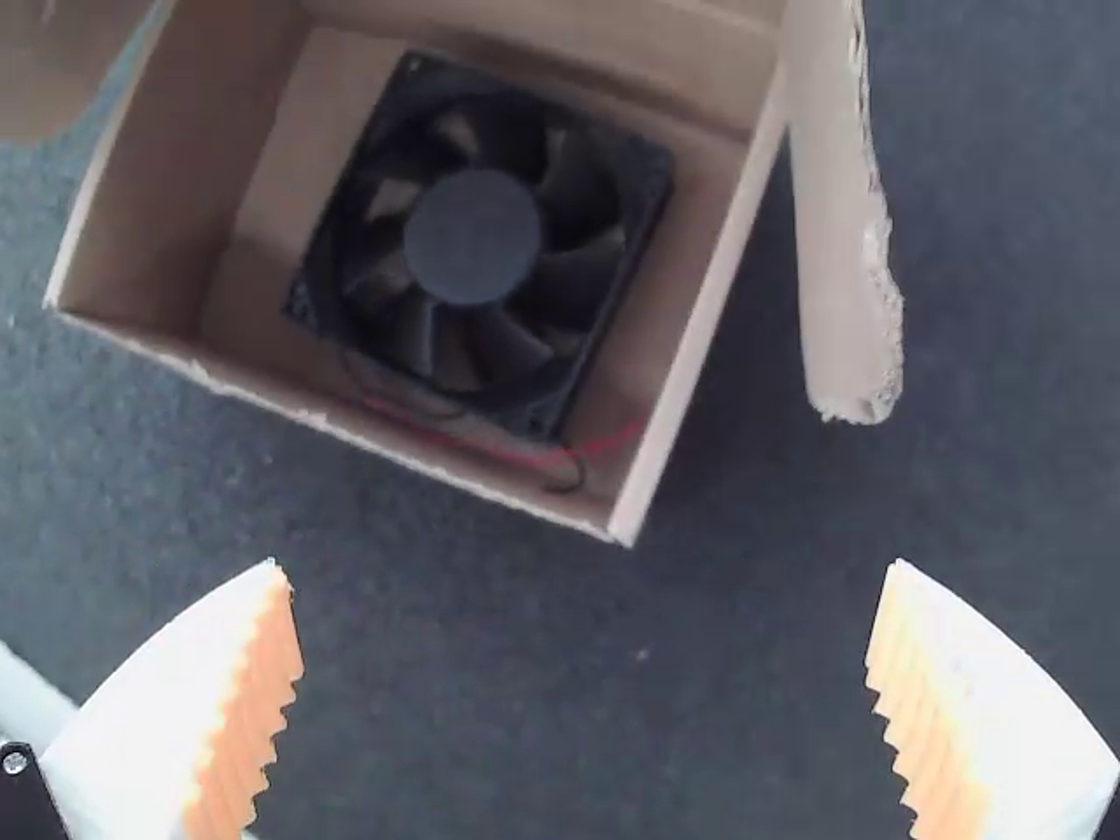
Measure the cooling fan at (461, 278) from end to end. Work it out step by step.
Physical span ≈ 9.4 cm
Endpoints: (414, 380), (545, 100)
Span in the image = sqrt((545 - 414)^2 + (380 - 100)^2) = 309 px
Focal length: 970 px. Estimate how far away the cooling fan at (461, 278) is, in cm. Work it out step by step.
Depth = focal length * physical span / span in the image = 970 * 9.4 / 309 = 29.5 cm
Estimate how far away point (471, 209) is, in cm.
27.5
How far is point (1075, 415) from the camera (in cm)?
29.1
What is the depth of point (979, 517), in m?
0.294
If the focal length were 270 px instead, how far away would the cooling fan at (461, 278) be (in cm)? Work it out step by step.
Depth = focal length * physical span / span in the image = 270 * 9.4 / 309 = 8.2 cm
